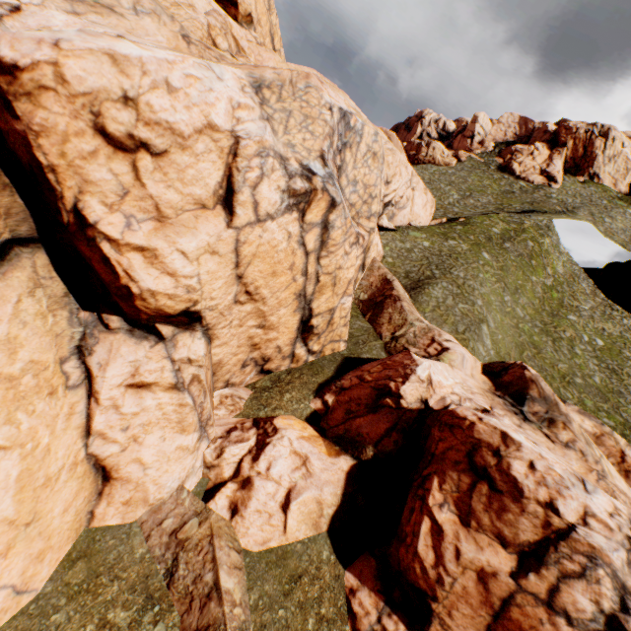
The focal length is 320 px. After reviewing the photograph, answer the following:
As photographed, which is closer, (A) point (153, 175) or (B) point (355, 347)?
(A) point (153, 175)

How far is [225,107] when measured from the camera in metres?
11.8

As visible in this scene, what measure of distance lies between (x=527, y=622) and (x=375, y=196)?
1938 centimetres

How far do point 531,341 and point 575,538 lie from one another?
23.5m

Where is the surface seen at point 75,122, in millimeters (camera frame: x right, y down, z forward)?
(-6884, -5527, 9047)

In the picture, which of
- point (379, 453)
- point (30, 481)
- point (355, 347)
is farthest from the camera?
point (355, 347)

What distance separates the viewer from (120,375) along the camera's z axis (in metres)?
12.2

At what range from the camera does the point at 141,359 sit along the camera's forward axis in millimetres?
12508

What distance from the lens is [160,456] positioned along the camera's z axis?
12.6m

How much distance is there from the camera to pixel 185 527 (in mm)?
11891

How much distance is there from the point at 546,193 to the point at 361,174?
64.2 metres

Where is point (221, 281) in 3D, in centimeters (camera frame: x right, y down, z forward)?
(-384, -139, 1288)

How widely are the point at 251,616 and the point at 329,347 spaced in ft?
46.7

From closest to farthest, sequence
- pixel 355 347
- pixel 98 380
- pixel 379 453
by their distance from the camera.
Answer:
pixel 98 380
pixel 379 453
pixel 355 347

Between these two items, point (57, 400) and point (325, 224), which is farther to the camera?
point (325, 224)

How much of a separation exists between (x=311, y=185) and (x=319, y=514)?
14.3 m

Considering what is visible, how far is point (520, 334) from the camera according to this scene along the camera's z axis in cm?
3002

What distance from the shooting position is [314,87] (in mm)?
14984

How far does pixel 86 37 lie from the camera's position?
880cm

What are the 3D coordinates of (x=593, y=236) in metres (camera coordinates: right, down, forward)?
(44.53, -12.74, 50.62)

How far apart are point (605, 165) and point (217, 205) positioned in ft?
290

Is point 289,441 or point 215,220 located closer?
point 215,220

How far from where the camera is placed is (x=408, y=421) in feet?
53.3
